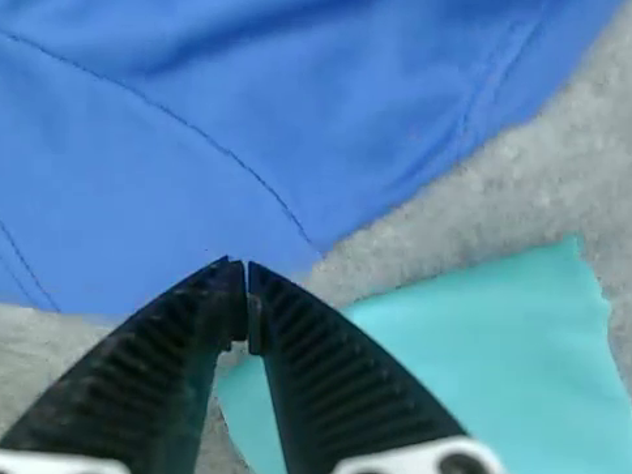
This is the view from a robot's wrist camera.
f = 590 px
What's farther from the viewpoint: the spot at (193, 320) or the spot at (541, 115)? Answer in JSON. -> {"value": "spot at (541, 115)"}
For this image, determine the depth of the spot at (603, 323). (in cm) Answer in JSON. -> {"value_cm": 22.2}
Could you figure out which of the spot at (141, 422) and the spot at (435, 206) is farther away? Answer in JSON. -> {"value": "spot at (435, 206)"}
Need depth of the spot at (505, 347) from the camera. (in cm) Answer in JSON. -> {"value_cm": 22.8}
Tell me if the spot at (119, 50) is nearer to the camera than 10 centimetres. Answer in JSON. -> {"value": false}
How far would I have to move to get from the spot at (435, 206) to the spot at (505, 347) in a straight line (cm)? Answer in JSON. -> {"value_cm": 6.0}
